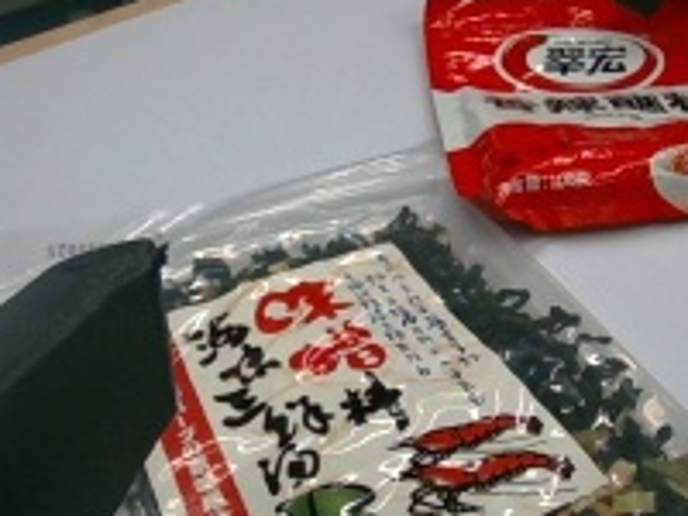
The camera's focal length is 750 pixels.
the spot at pixel (x=631, y=153) distance from lens (cm): 28.2
the spot at pixel (x=393, y=87) distance from lens (cm): 39.0
depth diff the spot at pixel (x=197, y=455) - the spot at pixel (x=125, y=276) (cm): 10.9
the spot at pixel (x=679, y=514) z distance from camera (cm): 16.9
distance the spot at pixel (x=197, y=455) to the spot at pixel (x=631, y=153) (cm): 19.4
the spot at pixel (x=307, y=276) range from camera (cm): 25.5
measured depth of the spot at pixel (x=173, y=276) (cm): 27.0
